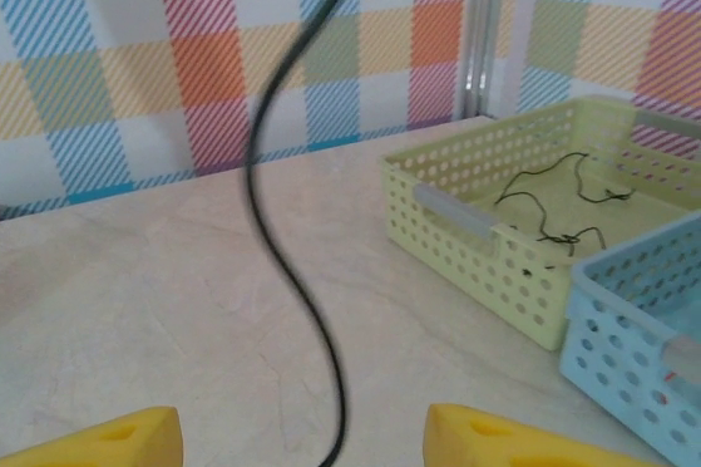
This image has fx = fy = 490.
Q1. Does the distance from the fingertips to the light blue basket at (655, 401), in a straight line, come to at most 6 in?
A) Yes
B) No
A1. B

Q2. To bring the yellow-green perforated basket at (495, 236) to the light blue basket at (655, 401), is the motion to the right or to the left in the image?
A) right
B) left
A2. A

